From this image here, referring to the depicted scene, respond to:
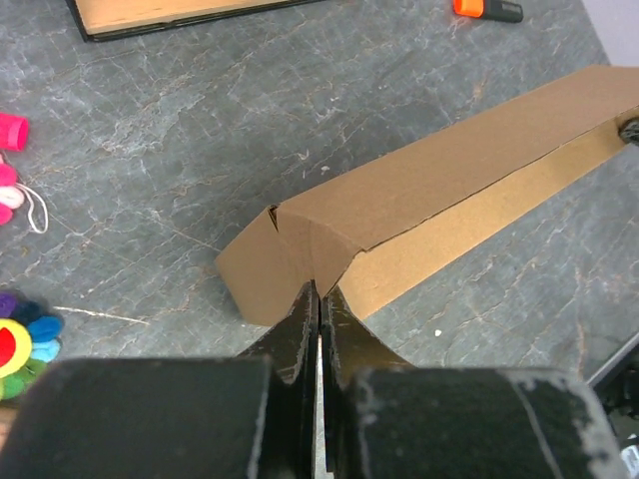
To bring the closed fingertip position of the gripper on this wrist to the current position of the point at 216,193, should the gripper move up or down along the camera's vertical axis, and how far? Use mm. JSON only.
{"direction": "up", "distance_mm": 61}

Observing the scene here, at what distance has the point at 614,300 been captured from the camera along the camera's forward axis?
0.501 meters

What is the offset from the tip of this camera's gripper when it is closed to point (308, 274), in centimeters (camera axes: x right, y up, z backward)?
(-0.5, 0.5, -0.7)

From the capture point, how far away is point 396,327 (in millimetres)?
387

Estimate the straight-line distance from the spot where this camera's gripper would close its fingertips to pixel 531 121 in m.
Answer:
0.157

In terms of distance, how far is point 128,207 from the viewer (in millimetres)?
318

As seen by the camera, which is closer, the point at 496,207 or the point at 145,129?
the point at 496,207

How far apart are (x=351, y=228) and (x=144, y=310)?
243 mm

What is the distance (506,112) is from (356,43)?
24.5 centimetres

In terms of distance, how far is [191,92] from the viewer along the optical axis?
13.76 inches

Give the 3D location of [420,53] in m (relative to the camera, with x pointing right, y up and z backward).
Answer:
(0.110, 0.216, -0.448)

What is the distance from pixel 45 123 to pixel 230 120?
0.145m

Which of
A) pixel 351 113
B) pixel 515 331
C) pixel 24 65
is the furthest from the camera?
pixel 515 331

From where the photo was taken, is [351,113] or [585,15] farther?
[585,15]

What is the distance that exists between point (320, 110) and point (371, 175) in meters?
0.244

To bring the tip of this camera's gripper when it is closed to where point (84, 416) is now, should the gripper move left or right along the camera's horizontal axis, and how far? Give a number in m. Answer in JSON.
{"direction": "left", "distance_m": 0.018}

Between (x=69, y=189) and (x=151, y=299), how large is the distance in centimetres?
10.8

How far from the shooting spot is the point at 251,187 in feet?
1.168

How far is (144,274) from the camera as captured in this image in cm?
31.5

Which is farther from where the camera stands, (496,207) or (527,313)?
(527,313)

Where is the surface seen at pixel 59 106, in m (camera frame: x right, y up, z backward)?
(-0.214, 0.108, -0.311)

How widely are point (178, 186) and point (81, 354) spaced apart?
0.151m

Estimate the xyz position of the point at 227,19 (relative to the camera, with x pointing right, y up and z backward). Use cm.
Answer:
(-9.4, 21.2, -37.1)

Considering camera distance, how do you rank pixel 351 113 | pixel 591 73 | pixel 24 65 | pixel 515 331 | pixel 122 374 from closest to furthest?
1. pixel 122 374
2. pixel 591 73
3. pixel 24 65
4. pixel 351 113
5. pixel 515 331

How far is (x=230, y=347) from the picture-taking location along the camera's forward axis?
13.00 inches

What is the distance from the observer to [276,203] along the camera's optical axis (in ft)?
1.189

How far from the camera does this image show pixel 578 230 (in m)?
0.497
